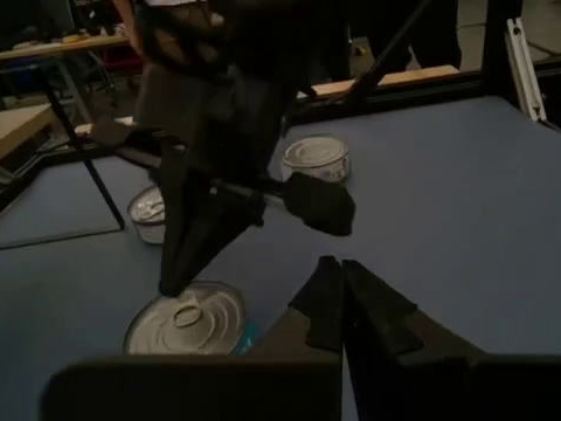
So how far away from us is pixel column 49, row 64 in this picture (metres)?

around 3.144 metres

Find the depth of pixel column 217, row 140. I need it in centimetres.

around 22.2 centimetres

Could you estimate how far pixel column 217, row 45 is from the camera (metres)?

around 0.200 metres

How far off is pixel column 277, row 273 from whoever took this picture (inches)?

around 13.2 inches

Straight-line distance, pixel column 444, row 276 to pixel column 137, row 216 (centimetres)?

around 29.9 centimetres

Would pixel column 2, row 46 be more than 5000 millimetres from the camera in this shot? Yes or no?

no

